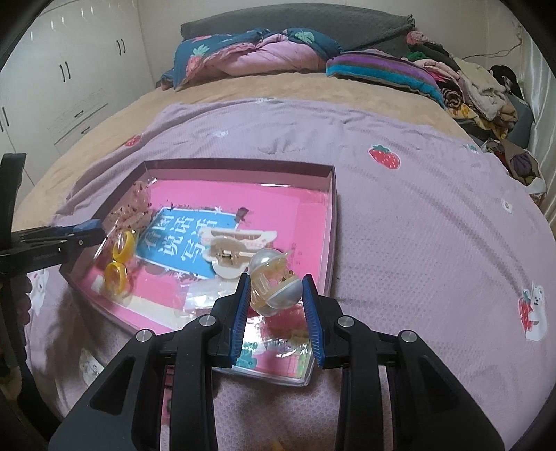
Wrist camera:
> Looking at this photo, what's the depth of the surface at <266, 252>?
12.7cm.
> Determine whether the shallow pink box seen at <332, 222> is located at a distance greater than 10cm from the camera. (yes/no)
Yes.
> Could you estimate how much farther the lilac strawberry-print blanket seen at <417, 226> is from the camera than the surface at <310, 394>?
Estimated 9.1cm.
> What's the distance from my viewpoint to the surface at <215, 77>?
Maybe 100.8cm.
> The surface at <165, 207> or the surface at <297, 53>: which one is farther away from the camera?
Probably the surface at <297, 53>.
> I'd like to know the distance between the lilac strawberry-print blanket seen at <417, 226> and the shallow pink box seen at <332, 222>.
I get 11.8cm.
